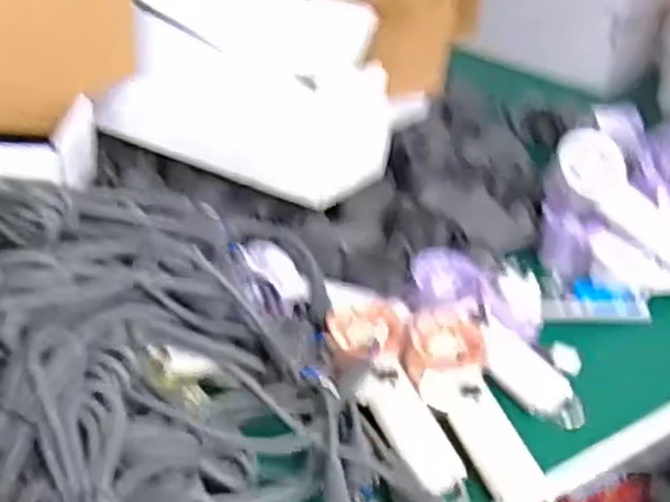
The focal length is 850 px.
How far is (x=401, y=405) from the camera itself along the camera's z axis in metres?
0.68

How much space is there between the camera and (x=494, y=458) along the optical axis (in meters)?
0.66

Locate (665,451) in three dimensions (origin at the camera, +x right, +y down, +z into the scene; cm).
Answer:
(49.9, 30.4, 129.9)

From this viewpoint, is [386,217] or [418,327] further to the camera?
[386,217]

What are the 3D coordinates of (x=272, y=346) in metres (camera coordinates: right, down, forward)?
(-0.048, 0.073, 0.653)

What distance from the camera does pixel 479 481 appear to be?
2.125 ft

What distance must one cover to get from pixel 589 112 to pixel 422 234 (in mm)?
366

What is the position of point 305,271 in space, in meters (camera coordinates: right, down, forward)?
(-0.027, 0.019, 0.791)

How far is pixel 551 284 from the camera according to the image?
32.30 inches

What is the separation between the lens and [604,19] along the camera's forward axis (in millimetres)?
1271

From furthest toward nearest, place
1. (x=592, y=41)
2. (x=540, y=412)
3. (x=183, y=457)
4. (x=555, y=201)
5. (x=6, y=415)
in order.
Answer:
1. (x=592, y=41)
2. (x=555, y=201)
3. (x=540, y=412)
4. (x=183, y=457)
5. (x=6, y=415)

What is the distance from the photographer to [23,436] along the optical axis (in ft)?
1.73

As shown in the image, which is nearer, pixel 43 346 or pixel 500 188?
pixel 43 346

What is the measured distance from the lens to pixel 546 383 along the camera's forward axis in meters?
0.73

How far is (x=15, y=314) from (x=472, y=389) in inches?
13.85

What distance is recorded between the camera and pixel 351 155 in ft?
3.08

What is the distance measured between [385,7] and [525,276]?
0.987 feet

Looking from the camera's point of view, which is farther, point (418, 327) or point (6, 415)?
point (418, 327)

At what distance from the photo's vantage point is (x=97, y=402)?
53.5 centimetres

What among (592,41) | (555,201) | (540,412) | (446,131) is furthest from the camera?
(592,41)

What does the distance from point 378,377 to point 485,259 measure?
0.23 metres

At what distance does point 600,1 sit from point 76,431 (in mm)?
1054

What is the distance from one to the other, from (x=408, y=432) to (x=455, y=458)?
42 mm
